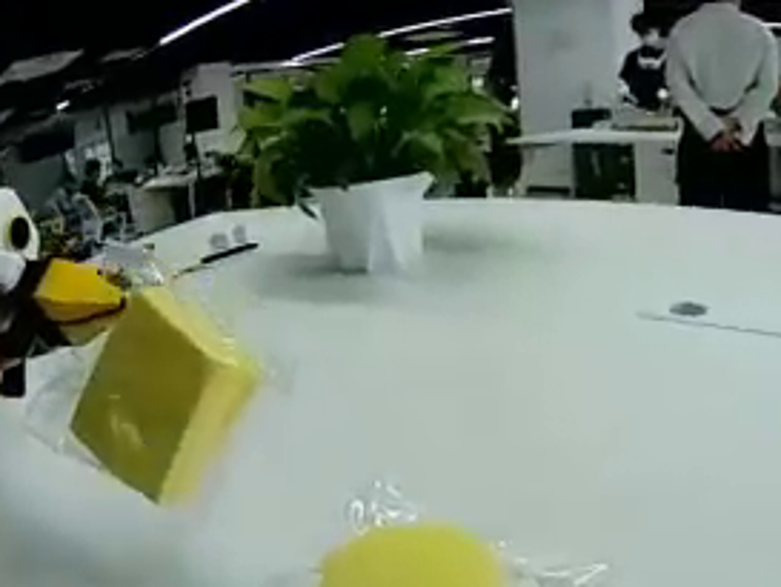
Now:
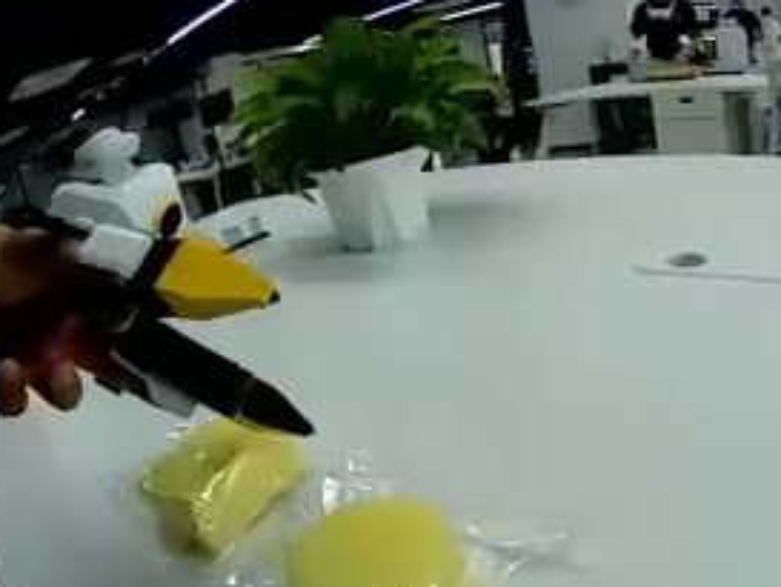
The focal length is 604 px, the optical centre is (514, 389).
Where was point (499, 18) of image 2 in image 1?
[488, 53]
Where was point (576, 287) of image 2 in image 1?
[581, 327]
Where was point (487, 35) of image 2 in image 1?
[474, 70]
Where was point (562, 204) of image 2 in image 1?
[560, 244]
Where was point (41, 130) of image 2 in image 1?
[24, 117]
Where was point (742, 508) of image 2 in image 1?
[764, 546]
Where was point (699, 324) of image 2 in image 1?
[706, 371]
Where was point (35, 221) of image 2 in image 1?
moved
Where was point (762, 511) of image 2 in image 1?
out of view
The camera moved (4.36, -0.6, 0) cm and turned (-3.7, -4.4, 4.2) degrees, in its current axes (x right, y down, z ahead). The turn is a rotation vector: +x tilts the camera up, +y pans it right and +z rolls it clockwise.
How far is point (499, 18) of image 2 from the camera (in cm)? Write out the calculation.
Match in image 1: (488, 53)
Lens distortion: too large to triangulate
Estimated depth ≈ 535.9 cm
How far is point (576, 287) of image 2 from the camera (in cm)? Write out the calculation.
Match in image 1: (581, 327)
Lens distortion: small
Corrected for the turn = (581, 327) rotated by (3.7, 4.4, -4.2) degrees = (623, 280)
Disparity in x = 623 - 576 = 47 px
Pixels from centre = 623 - 514 = 109 px
Depth = (focal length * move right - pixels from centre * move ahead) / disparity = (604 * 4.36 - 109 * 0) / 47 = (2633.44 - 0) / 47 = 2633.44 / 47 = 56.0 cm
